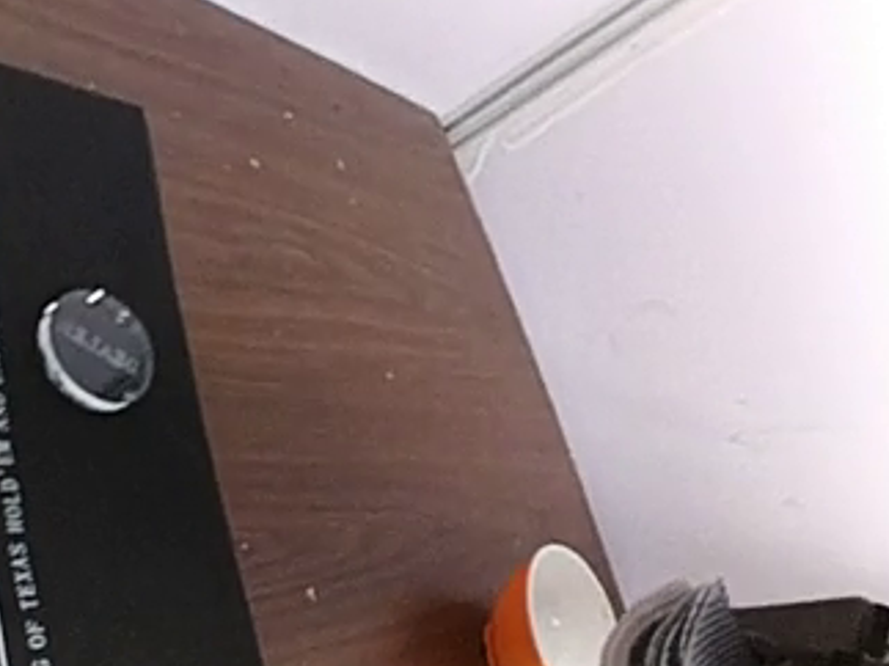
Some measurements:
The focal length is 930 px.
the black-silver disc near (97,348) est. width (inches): 2.4
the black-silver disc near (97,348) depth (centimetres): 43.1
